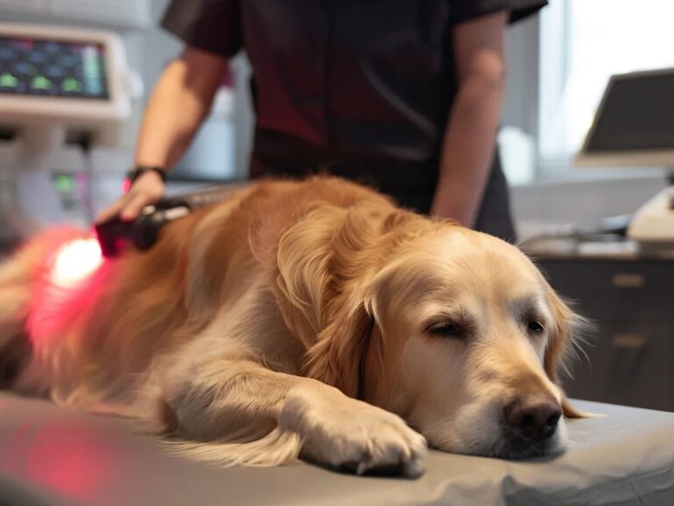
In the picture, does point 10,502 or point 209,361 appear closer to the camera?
point 10,502

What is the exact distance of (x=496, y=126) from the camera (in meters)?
1.72

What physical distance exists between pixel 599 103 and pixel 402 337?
6.20 ft

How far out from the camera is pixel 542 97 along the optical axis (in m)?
3.61

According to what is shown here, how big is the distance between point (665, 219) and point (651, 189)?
84 centimetres

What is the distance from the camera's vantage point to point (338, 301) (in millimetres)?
1107

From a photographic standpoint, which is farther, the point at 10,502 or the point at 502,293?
the point at 502,293

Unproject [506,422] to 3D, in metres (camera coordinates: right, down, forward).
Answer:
(0.17, 0.18, 0.90)

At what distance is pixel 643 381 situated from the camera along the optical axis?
2.23 meters

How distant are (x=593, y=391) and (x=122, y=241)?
1388mm

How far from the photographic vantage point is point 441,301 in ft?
3.29

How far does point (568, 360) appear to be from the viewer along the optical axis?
123cm

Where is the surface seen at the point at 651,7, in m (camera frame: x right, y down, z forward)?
(1.15, -0.90, 3.20)

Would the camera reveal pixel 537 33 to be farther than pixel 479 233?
Yes

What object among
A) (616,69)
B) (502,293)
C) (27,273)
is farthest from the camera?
(616,69)

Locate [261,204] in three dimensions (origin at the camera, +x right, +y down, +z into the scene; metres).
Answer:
(-0.11, -0.07, 1.33)

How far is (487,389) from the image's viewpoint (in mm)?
930

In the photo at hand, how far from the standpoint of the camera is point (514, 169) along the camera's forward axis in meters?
3.50

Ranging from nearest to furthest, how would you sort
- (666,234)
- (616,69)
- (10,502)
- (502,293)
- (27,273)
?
1. (10,502)
2. (502,293)
3. (27,273)
4. (666,234)
5. (616,69)

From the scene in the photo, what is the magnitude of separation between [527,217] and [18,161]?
1882mm

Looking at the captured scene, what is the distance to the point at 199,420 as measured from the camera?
1060 millimetres

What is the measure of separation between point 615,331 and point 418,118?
0.94 metres

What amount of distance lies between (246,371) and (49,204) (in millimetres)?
2210
